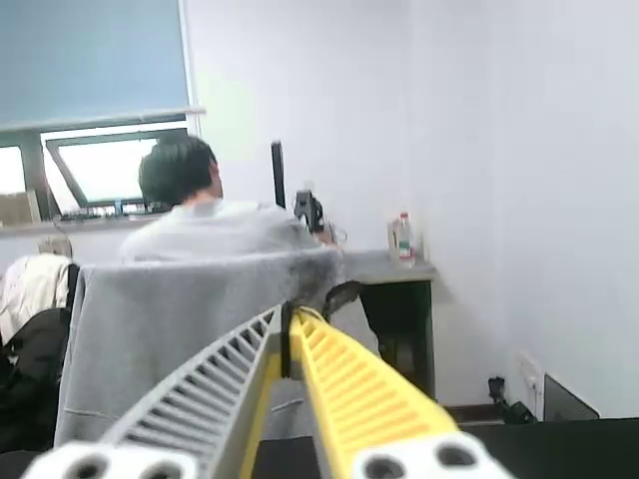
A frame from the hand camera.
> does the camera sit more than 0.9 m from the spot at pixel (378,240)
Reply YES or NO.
YES
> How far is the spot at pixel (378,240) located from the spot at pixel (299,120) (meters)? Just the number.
0.72
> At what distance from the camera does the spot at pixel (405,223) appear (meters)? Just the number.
2.16
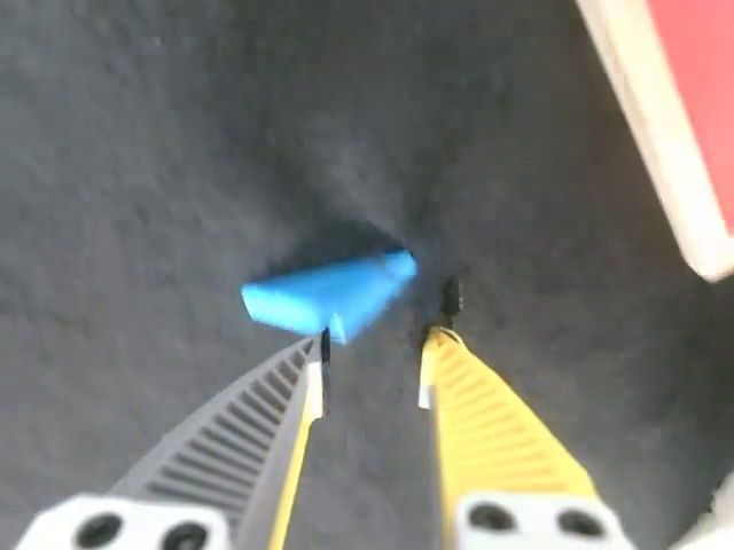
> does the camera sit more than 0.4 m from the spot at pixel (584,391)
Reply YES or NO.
NO
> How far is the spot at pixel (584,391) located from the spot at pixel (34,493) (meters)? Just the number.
0.20
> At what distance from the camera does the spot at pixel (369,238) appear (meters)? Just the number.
0.15
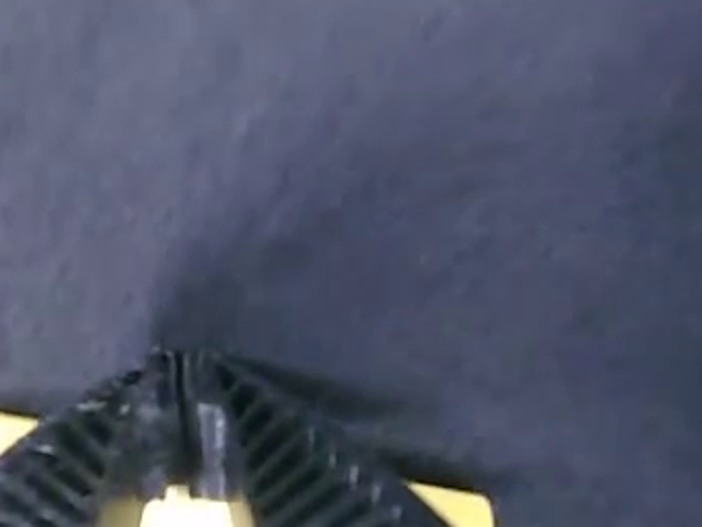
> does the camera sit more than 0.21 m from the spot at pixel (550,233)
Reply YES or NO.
NO
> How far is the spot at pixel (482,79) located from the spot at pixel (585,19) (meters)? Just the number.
0.01
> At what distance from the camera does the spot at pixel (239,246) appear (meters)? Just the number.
0.11
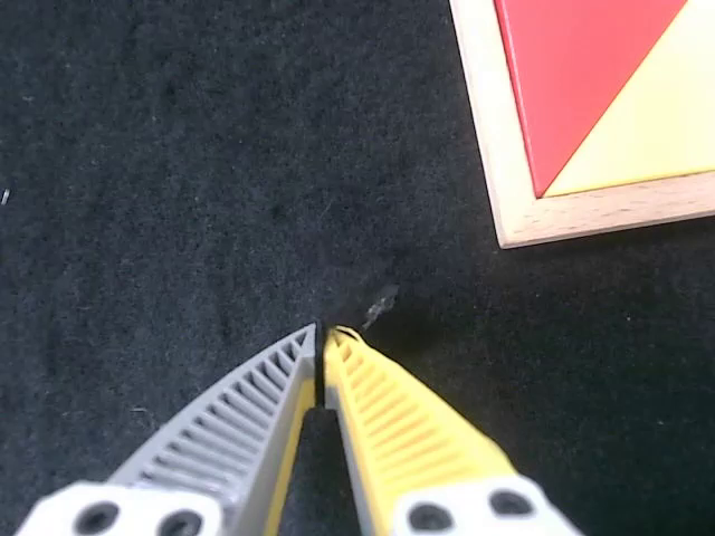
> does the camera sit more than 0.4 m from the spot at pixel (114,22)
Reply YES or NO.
NO
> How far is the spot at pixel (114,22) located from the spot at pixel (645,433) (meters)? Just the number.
0.19
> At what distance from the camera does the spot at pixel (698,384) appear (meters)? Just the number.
0.12
